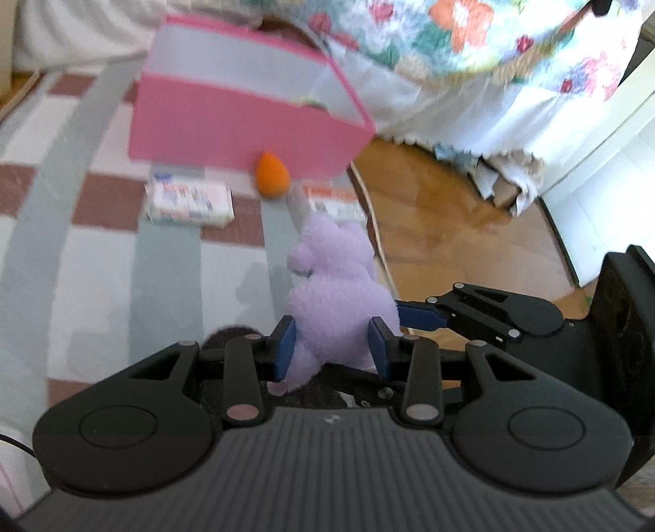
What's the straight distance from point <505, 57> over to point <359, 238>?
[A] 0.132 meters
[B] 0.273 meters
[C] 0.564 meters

C

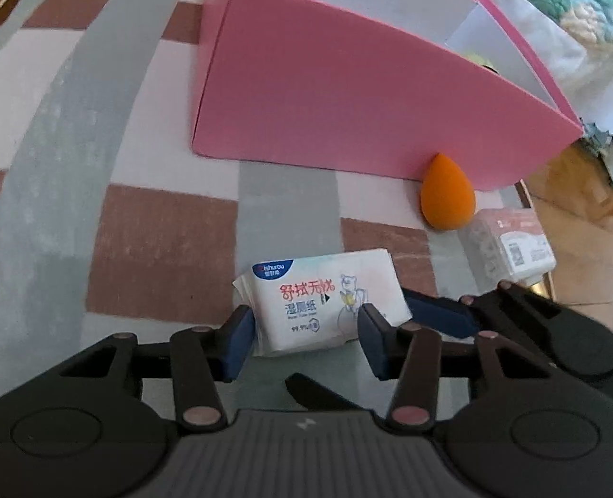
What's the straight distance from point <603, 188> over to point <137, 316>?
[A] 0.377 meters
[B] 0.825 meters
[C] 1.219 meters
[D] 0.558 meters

B

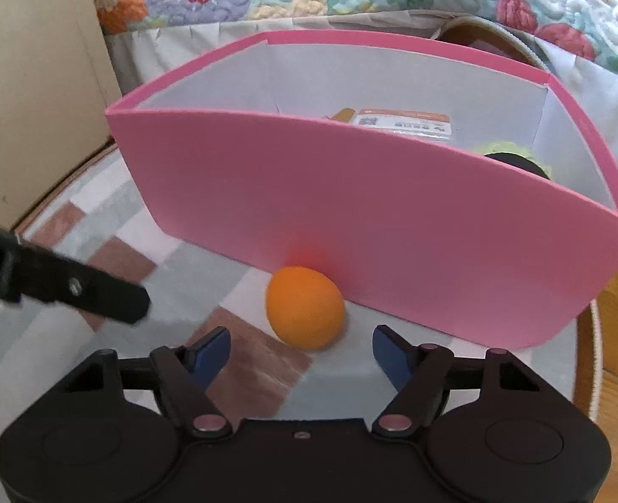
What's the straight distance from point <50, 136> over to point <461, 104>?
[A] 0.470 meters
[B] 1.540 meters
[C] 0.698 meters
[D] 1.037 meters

A

